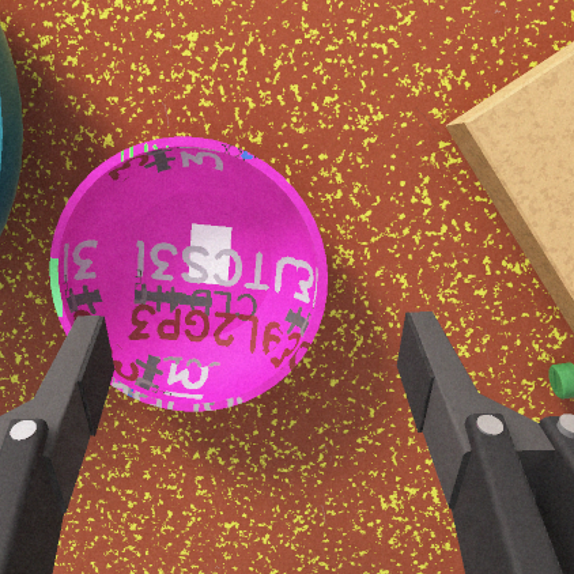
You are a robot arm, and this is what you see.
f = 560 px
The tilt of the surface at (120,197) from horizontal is 44 degrees.
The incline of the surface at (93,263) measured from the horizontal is 45 degrees.
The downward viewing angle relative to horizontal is 76 degrees.
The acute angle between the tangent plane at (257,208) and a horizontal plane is 33 degrees.
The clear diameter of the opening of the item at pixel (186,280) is 8 cm.
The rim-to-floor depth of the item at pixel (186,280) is 2 cm.
